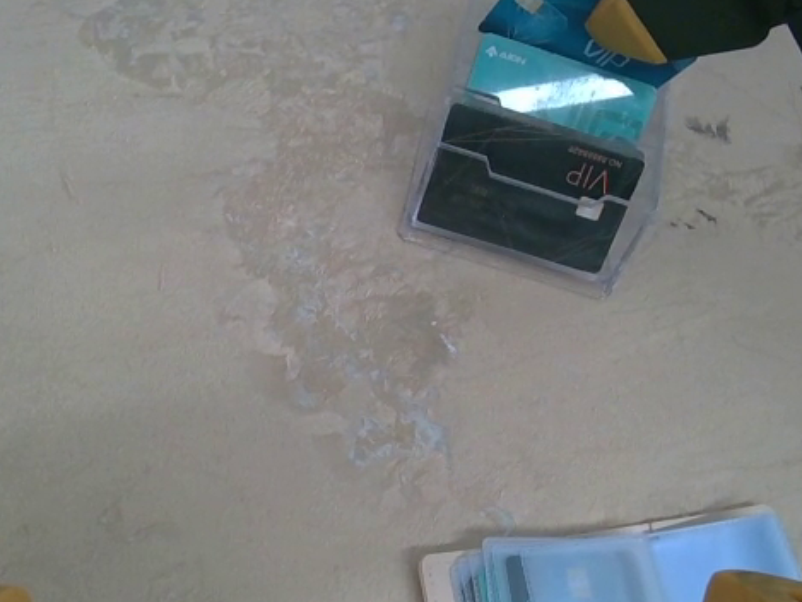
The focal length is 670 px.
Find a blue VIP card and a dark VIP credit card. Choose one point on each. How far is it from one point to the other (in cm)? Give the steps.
Blue VIP card: at (546, 4), depth ≈ 29.6 cm
Dark VIP credit card: at (496, 161), depth ≈ 28.9 cm
Gap in the image plane ≈ 7.7 cm
Depth gap = 29.6 - 28.9 = 0.7 cm
Straight-line distance = √(gap in the image plane² + depth gap²) = √(7.7² + 0.7²) = 7.7 cm
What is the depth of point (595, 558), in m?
0.250
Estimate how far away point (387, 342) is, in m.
0.289
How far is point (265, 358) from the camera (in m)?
0.275
